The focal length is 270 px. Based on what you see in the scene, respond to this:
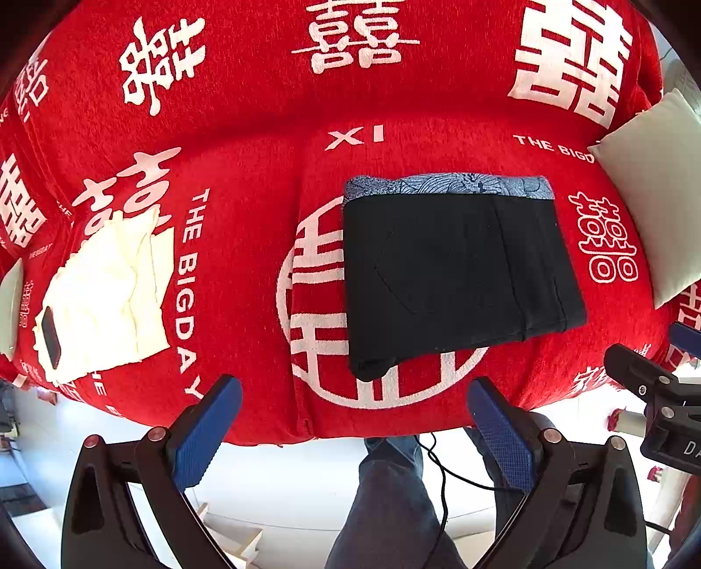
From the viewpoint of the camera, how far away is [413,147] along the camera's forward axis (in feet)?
1.221

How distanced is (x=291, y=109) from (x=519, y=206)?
38.6cm

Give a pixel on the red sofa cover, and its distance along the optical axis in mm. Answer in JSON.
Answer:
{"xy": [246, 263], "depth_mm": 350}

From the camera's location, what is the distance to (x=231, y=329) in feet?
1.065

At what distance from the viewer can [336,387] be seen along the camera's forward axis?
31.3 cm

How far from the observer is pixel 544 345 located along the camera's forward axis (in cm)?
28.0

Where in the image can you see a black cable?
(444, 472)

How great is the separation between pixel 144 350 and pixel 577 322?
56.2 cm

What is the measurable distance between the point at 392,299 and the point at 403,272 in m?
0.028

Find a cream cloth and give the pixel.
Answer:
(110, 289)

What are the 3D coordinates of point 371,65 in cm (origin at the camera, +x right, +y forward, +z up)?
(3.0, 30.1, 35.7)

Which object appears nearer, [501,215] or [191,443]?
[191,443]

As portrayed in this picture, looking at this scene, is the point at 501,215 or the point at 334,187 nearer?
the point at 501,215

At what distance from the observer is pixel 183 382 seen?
311mm

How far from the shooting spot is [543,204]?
25.2 centimetres

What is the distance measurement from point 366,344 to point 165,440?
0.193 m

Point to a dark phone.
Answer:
(51, 337)

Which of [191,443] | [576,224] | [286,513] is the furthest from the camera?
[286,513]

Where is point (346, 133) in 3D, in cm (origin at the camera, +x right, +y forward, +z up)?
(-1.0, 40.5, 28.2)

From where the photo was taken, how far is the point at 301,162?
41.7 centimetres

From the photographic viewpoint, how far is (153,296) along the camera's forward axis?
1.070ft

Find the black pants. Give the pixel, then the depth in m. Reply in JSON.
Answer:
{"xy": [456, 272], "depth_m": 0.245}
